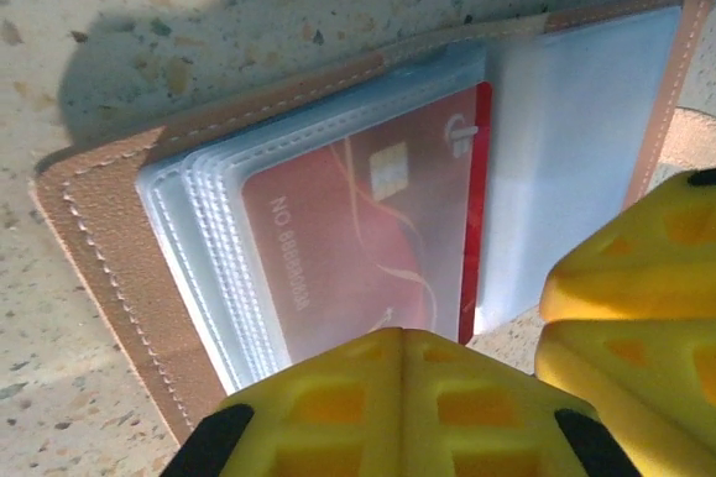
Operator: Are you pointing at the red credit card seen at (359,242) closely enough that the miss is under 0.34 inches?
Options: Yes | No
Robot: No
